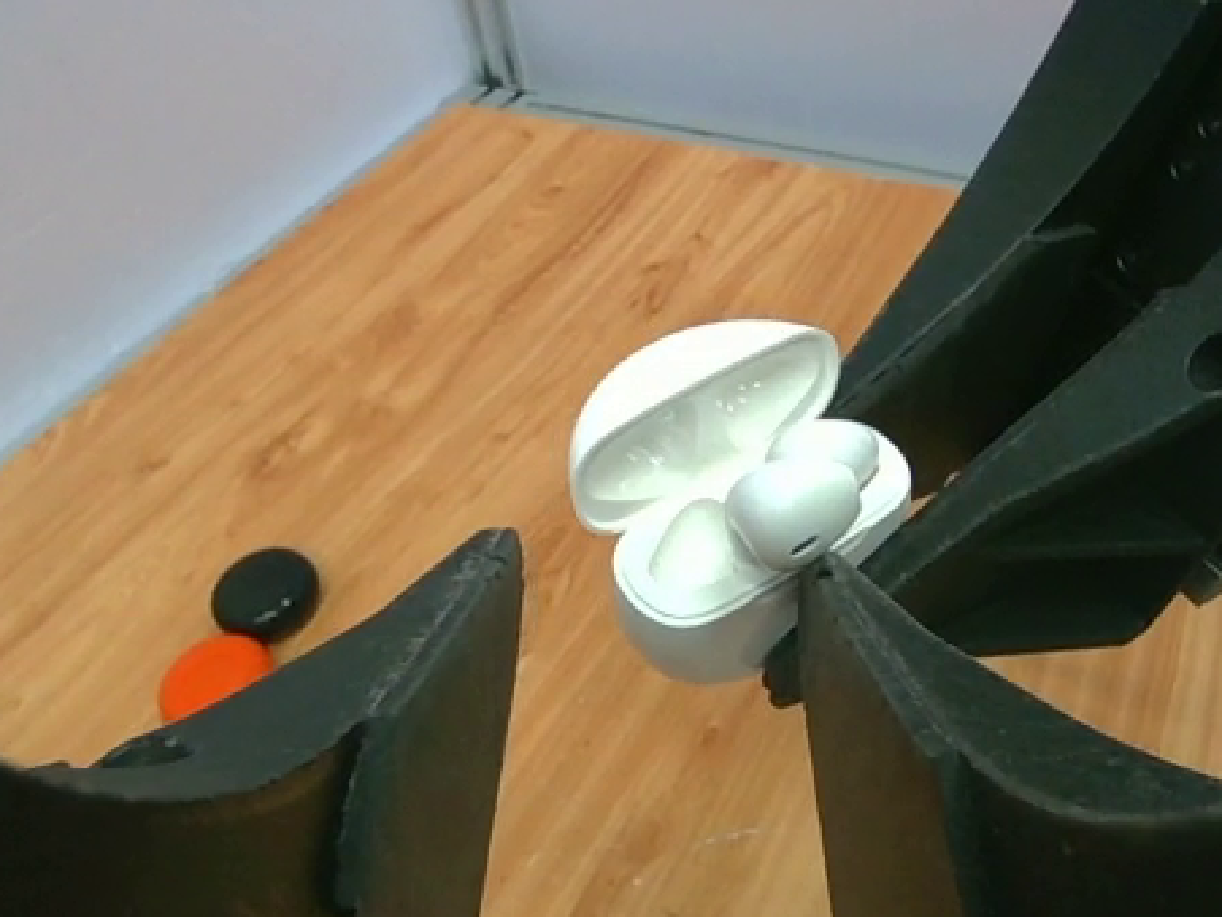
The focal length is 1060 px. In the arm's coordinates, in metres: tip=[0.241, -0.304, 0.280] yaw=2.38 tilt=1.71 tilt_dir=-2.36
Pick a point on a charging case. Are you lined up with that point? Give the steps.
Charging case: pixel (685, 415)
Going straight down, the gripper lands at: (652, 562)
Gap right in the image ≈ 0.006 m
Gap up in the image ≈ 0.015 m
Image right, in the arm's axes = (cos(yaw), sin(yaw)) = (cos(2.38), sin(2.38)) = (-0.724, 0.690)
Image up, in the arm's axes = (-sin(yaw), cos(yaw)) = (-0.690, -0.724)
Move = gap right * image right + gap up * image up = 0.006 * (-0.724, 0.690) + 0.015 * (-0.690, -0.724) = (-0.015, -0.007) m
Target = tip + move = (0.241, -0.304) + (-0.015, -0.007) = (0.226, -0.311) m
Length of the move = sqrt((-0.015)^2 + (-0.007)^2) = 0.017 m
Lined up (within 0.02 m)? 0.017 < 0.02, so yes
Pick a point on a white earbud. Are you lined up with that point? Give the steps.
White earbud: pixel (793, 504)
Going straight down, the gripper lands at: (652, 562)
Gap right in the image ≈ 0.020 m
Gap up in the image ≈ 0.002 m
Image right, in the arm's axes = (cos(yaw), sin(yaw)) = (cos(2.38), sin(2.38)) = (-0.724, 0.690)
Image up, in the arm's axes = (-sin(yaw), cos(yaw)) = (-0.690, -0.724)
Move = gap right * image right + gap up * image up = 0.020 * (-0.724, 0.690) + 0.002 * (-0.690, -0.724) = (-0.016, 0.012) m
Target = tip + move = (0.241, -0.304) + (-0.016, 0.012) = (0.225, -0.292) m
Length of the move = sqrt((-0.016)^2 + 0.012^2) = 0.02000 m
Lined up (within 0.02 m)? 0.02000 >= 0.02, so no
